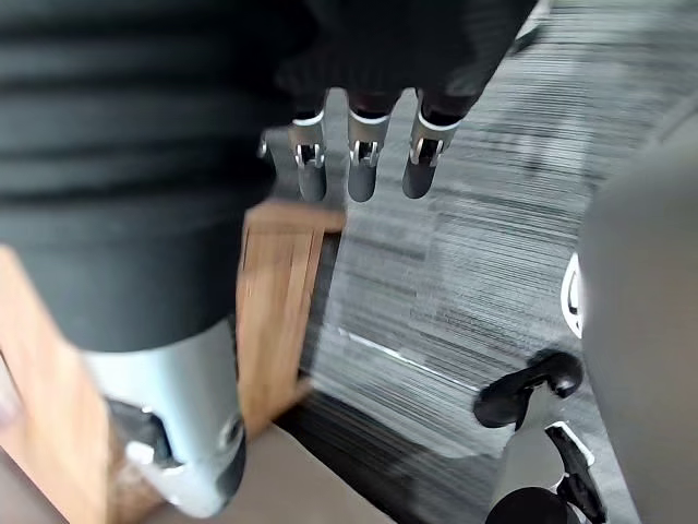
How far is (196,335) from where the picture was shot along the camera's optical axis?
69mm

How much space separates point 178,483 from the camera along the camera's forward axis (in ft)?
0.304

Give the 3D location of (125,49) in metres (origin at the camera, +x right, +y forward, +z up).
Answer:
(-0.025, 0.039, 0.027)

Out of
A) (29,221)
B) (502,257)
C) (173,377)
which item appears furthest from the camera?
(502,257)

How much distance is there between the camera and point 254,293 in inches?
23.69

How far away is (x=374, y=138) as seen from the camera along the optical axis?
0.145m

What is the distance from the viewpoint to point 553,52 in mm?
552

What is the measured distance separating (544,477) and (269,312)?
498mm

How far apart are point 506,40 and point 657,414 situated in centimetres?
15.8

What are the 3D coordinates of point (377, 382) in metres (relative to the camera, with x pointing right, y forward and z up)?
(0.085, 0.746, -0.244)

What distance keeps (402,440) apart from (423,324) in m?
0.266

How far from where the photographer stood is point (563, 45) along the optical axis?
54.5 centimetres

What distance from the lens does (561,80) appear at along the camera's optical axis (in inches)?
21.70

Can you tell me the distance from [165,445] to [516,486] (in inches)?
13.68

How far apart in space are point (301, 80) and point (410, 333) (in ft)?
2.230

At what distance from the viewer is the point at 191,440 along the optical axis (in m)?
0.084

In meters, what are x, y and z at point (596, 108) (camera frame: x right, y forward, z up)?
(0.418, 0.534, 0.272)

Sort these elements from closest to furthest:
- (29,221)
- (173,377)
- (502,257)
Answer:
1. (29,221)
2. (173,377)
3. (502,257)

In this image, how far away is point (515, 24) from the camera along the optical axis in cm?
6.2

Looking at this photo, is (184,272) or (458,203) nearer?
(184,272)

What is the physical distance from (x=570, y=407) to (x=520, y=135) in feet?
1.568

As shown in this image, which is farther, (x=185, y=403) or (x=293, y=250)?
(x=293, y=250)

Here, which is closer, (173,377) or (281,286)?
(173,377)
